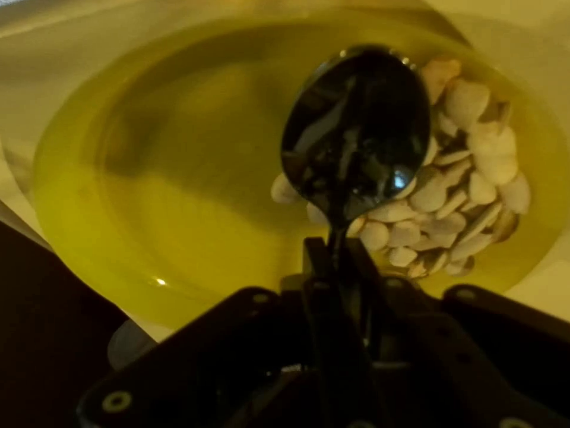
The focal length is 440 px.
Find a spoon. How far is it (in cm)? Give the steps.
Pixel: (357, 126)
Edge pixels: (300, 194), (414, 70)
Span in pixels = √((414 - 300)² + (194 - 70)²) = 168 px
True span ≈ 4.8 cm
Distance from the camera = focal length × true span / span in pixels = 440 × 4.8 / 168 = 12.6 cm
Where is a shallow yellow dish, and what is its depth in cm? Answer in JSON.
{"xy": [167, 229], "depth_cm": 19.0}
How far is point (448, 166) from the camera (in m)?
0.145
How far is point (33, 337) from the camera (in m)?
2.006
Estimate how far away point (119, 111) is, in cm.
14.3
